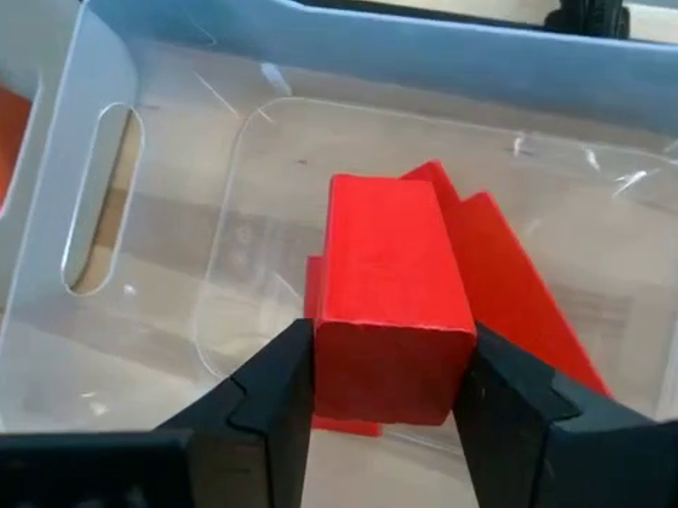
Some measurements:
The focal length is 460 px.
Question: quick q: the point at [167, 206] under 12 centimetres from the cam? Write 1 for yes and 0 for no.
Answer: 0

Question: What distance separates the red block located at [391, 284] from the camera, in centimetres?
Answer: Close to 9.0 centimetres.

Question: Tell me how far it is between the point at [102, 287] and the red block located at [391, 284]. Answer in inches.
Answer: The distance is about 6.6 inches.

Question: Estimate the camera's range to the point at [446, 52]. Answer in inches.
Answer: It's roughly 5.6 inches from the lens.

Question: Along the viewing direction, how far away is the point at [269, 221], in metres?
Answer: The point at [269, 221] sits about 0.195 metres away.

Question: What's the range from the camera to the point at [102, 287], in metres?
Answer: Estimated at 0.209 metres.

